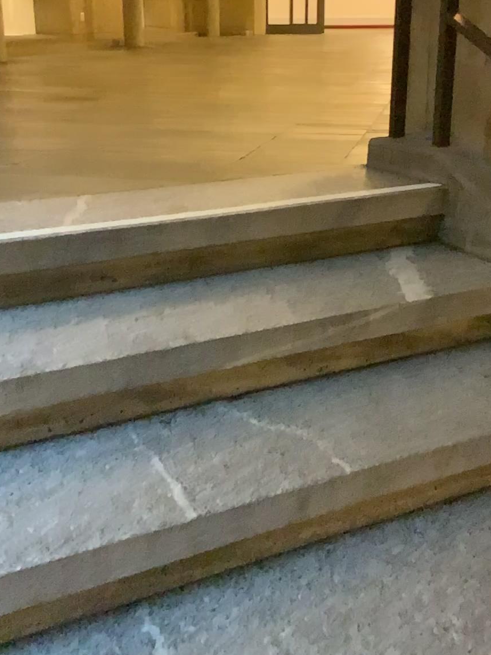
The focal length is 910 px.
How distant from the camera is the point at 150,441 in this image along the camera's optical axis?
5.41ft

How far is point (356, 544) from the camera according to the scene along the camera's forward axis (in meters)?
1.60

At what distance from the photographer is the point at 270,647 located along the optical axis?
136cm

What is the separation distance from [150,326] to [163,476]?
35cm

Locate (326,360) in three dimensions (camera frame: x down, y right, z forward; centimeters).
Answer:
(7, 17, 190)

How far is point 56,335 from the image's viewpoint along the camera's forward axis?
1.72 metres

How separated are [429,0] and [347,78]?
5.88 ft

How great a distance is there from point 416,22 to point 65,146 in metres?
1.14

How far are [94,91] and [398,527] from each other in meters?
3.02

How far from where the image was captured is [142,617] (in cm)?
142

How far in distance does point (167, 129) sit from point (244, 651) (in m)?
2.19

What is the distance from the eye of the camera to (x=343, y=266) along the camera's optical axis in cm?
214

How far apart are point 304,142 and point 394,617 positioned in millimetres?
1837

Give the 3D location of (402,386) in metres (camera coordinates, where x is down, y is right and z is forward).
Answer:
(0.12, 0.33, 1.88)

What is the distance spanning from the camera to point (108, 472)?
1548 mm

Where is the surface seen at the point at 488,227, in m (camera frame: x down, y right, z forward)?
(-0.24, 0.59, 2.17)

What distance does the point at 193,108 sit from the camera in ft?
12.0

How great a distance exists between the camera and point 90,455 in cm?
160
